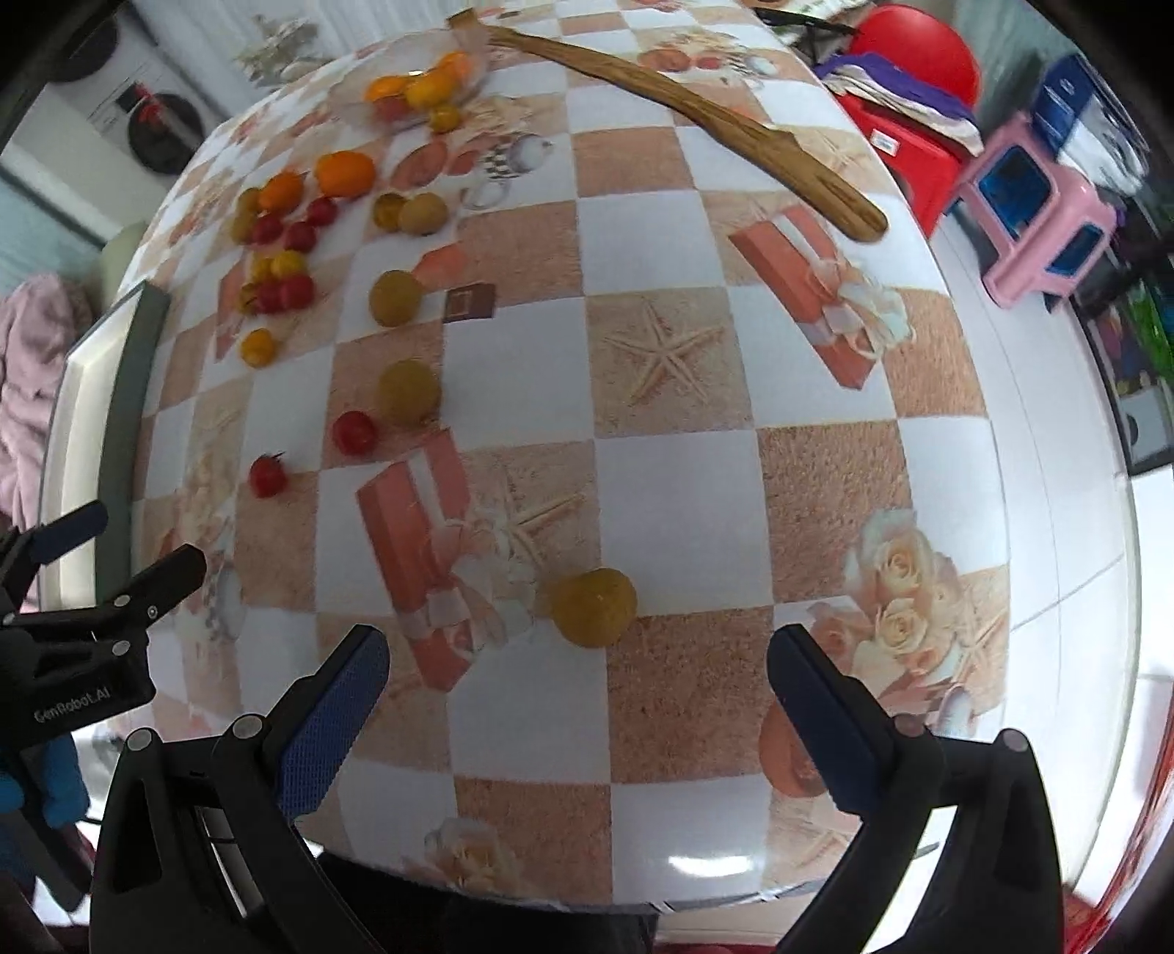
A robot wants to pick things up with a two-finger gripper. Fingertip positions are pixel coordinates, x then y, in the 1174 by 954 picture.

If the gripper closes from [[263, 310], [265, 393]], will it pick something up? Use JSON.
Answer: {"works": false, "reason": "blocked"}

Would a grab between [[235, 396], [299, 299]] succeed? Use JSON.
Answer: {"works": false, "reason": "blocked"}

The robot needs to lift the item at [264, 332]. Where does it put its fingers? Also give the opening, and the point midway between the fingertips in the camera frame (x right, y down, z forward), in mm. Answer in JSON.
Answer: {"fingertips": [[244, 375], [282, 324]], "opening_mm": 37, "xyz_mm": [-179, -86, 202]}

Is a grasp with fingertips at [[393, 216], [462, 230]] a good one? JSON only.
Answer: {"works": false, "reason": "finger_hits_object"}

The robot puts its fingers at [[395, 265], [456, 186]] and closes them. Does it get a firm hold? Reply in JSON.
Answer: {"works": true}

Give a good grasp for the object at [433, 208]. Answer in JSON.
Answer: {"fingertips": [[359, 228], [479, 211]]}

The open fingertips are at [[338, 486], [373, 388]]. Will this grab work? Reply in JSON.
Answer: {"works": true}

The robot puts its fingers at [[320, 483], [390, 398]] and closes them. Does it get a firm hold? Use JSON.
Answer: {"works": false, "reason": "blocked"}

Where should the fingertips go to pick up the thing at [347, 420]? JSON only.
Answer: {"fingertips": [[352, 392], [358, 494]]}

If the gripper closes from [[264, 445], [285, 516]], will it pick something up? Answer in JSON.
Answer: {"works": true}

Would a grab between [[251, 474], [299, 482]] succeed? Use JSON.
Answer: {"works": true}

